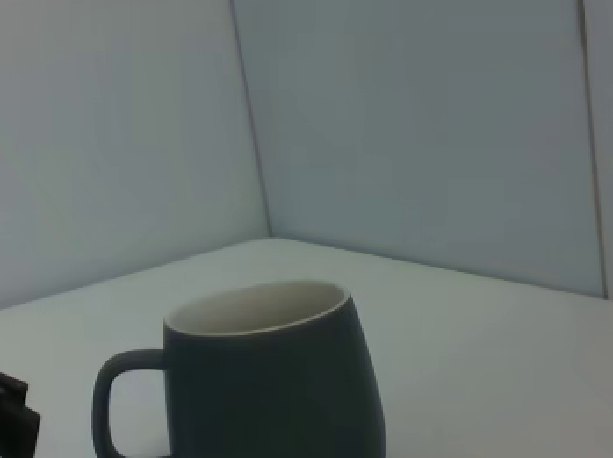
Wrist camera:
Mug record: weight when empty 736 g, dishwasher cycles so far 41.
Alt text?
A dark mug with a pale interior stands on a white surface in front of plain light panels.
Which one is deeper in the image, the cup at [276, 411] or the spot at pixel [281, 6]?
The spot at pixel [281, 6]
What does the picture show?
It shows a dark gray mug on a white surface enclosed by pale walls, with a bit of a black object at the lower left edge.
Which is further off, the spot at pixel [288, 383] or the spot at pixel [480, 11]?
The spot at pixel [480, 11]
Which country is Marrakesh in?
Marrakesh is in Morocco.
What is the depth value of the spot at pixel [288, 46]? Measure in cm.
About 92.2 cm
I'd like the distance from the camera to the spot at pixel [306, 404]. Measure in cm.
About 43.4 cm
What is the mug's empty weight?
736 g
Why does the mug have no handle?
The mug does have a handle, on its left side.
